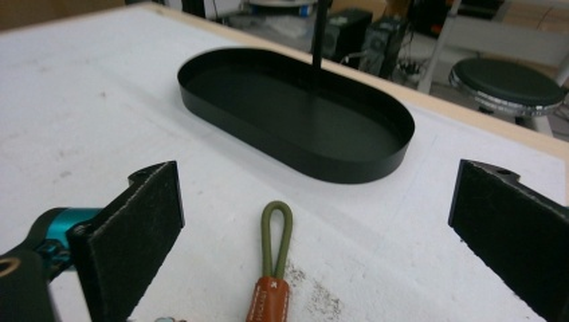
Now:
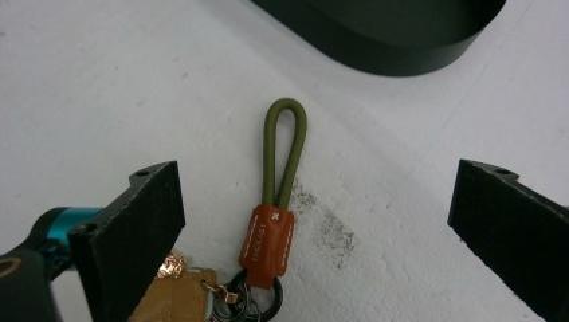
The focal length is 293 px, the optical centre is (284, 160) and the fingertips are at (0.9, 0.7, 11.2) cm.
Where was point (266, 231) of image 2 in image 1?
[267, 296]
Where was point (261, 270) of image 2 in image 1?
out of view
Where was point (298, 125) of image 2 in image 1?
[286, 219]
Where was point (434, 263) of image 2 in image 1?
[410, 319]
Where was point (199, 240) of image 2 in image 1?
[210, 315]
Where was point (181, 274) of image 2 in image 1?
out of view
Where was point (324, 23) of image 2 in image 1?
[297, 151]
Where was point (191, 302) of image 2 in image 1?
out of view
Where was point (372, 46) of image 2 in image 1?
[331, 162]
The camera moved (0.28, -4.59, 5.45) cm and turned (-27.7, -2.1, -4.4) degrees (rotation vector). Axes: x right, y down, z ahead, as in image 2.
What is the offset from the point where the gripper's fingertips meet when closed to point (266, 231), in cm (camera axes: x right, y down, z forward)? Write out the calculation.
Match in image 1: (267, 296)
Lens distortion: small
Corrected for the turn = (267, 296) rotated by (27.7, 2.1, 4.4) degrees = (275, 145)
Parallax in y = 145 − 231 = -86 px
Pixels from centre = 145 − 160 = -15 px
Depth = (focal length × move down − pixels from centre × move ahead) ÷ parallax = (293 × (-4.59) − (-15) × 5.45) ÷ (-86) = (-1344.87 − (-81.75)) ÷ (-86) = -1263.12 ÷ (-86) = 14.7 cm
Right of the camera = (x − centre x) × depth ÷ focal length = (266 − 284) × 14.7 ÷ 293 = -0.9 cm
Down from the camera = (y − centre y) × depth ÷ focal length = (231 − 160) × 14.7 ÷ 293 = 3.6 cm
Offset = (right, down, depth) − fingertips = (-0.9, 3.6, 14.7) − (0.9, 0.7, 11.2) = (-1.8, 2.9, 3.5) cm
Between the fingers? no
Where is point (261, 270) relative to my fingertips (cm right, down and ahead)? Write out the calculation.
Match in image 1: out of view, so can't triangulate
Depth by eye ≈ 14.1 cm
Right of the camera = (x − centre x) × depth ÷ focal length = (261 − 284) × 14.1 ÷ 293 = -1.1 cm
Down from the camera = (y − centre y) × depth ÷ focal length = (270 − 160) × 14.1 ÷ 293 = 5.3 cm
Offset = (right, down, depth) − fingertips = (-1.1, 5.3, 14.1) − (0.9, 0.7, 11.2) = (-2.0, 4.6, 2.9) cm
Between the fingers? no
